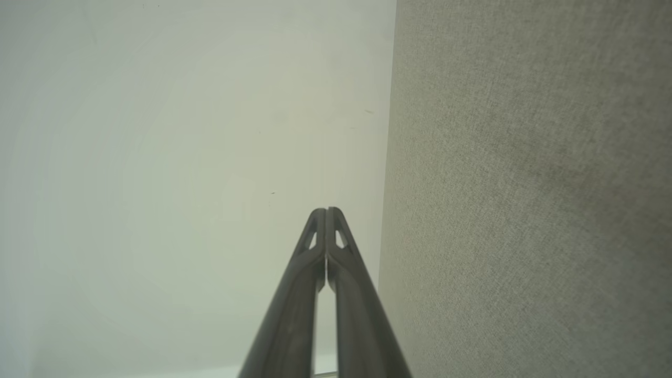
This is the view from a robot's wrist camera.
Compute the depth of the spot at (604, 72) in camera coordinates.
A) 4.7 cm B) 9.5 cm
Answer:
B
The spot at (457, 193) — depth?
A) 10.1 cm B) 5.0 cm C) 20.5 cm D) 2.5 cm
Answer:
C
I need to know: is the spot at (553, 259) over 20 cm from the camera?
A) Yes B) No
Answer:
B
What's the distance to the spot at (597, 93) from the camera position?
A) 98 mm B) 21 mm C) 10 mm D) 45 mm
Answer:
A
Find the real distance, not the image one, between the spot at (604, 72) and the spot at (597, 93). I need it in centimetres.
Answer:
0.8 cm
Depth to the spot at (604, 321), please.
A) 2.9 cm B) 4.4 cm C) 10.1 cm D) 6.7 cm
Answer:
C
